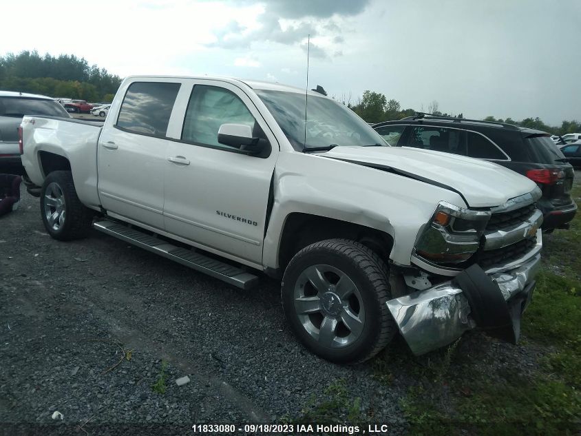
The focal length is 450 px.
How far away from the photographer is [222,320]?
3.64 m

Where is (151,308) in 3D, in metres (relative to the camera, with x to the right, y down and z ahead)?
(-1.16, 0.76, 3.78)

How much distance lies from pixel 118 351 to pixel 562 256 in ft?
18.7

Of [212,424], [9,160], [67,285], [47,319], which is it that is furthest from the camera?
[9,160]

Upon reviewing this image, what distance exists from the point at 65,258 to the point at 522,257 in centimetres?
437

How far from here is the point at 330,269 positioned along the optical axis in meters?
3.00

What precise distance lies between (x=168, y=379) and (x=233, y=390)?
1.36 feet

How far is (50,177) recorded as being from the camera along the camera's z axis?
5275 mm

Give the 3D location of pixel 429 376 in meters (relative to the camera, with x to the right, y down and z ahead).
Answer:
(0.93, 1.06, 3.01)

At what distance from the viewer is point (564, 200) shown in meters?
5.79

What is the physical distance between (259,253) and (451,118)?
4.88 meters

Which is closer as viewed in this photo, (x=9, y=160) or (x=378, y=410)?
(x=378, y=410)

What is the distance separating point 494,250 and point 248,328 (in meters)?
1.89

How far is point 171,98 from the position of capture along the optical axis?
4.20m

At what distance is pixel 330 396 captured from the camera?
2.74 meters

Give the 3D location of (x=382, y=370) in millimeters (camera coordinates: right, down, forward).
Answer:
(618, 1024, 3032)

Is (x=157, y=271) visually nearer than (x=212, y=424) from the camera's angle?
No

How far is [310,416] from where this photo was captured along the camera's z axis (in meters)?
2.55

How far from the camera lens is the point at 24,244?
5185mm

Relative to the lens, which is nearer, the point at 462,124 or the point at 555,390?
the point at 555,390

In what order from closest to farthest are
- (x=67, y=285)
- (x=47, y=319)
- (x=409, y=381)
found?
(x=409, y=381), (x=47, y=319), (x=67, y=285)

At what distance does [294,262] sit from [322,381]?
80 cm

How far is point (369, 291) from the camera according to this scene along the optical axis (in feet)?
9.12
